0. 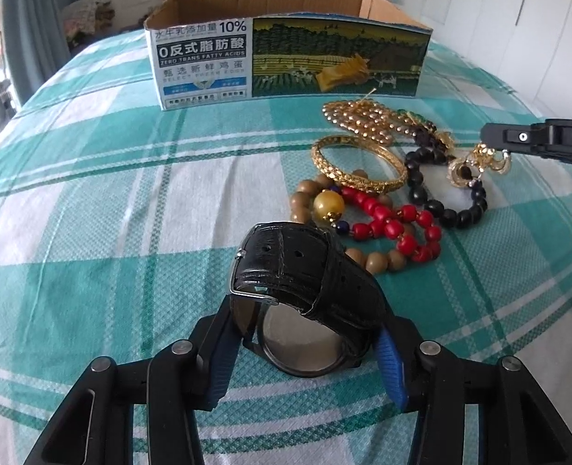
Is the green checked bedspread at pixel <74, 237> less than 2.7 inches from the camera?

No.

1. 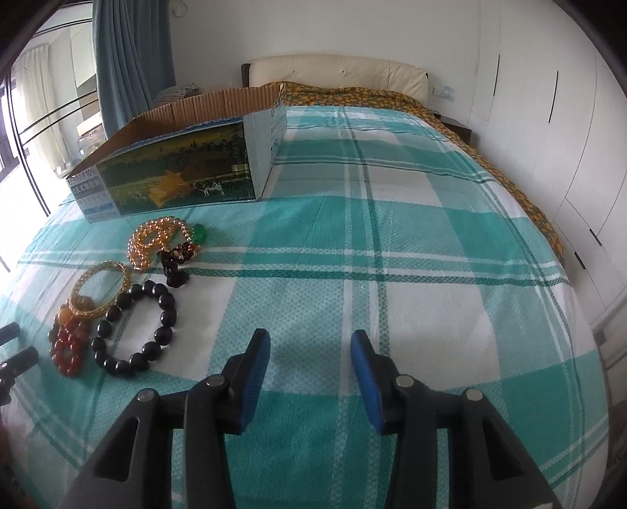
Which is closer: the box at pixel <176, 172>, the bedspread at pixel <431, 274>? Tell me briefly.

That's the bedspread.

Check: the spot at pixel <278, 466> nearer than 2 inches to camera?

No.

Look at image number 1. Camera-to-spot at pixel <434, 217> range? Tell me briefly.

7.9 inches or so.

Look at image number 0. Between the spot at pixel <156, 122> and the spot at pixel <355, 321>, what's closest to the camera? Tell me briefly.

Should be the spot at pixel <355, 321>.

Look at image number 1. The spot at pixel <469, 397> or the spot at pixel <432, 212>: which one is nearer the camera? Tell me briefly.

The spot at pixel <469, 397> is nearer the lens.

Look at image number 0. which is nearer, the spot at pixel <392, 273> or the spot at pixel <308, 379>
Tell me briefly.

Should be the spot at pixel <308, 379>.

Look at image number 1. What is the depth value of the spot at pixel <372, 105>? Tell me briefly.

Roughly 61.8 inches from the viewpoint.

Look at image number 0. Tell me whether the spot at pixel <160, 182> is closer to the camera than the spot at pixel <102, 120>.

Yes.

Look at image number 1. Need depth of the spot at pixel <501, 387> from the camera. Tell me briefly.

Maybe 3.9 inches.

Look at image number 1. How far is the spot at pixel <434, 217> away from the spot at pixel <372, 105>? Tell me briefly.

The distance is about 75.8 inches.

